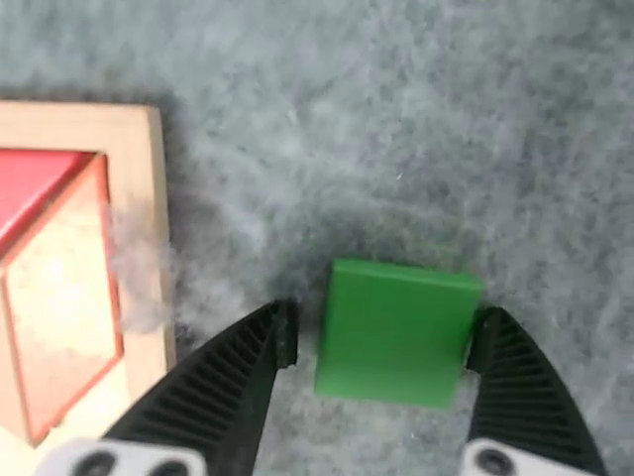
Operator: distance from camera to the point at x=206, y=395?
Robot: Looks like 0.090 m.
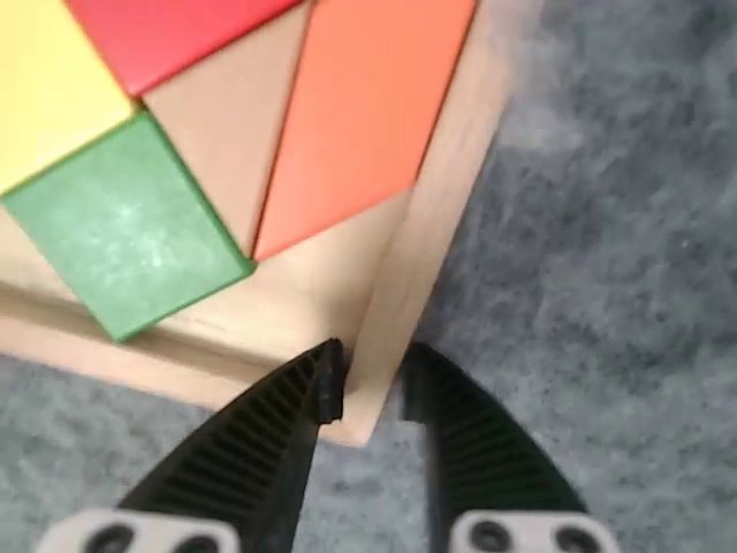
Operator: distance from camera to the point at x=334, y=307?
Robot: Looks like 0.126 m.
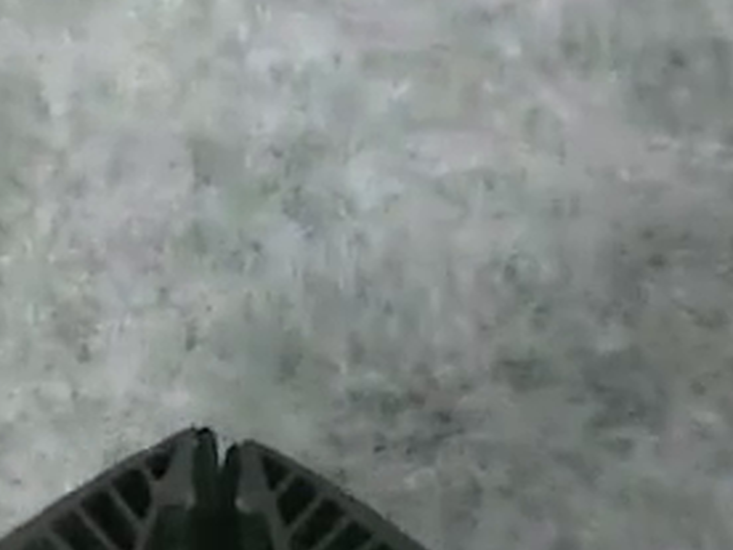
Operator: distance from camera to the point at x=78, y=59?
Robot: Looks like 0.150 m.
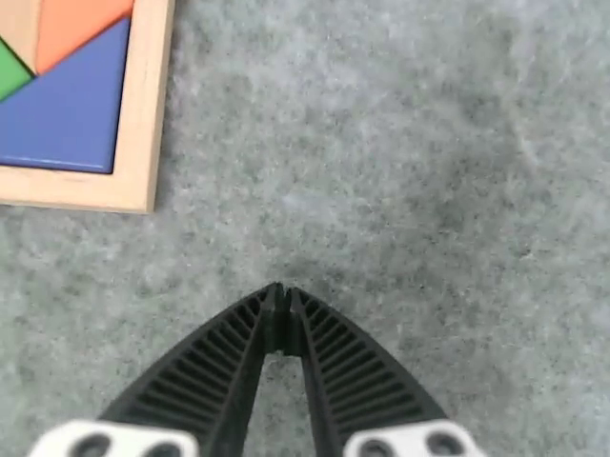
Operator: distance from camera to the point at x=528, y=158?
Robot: Looks like 0.153 m.
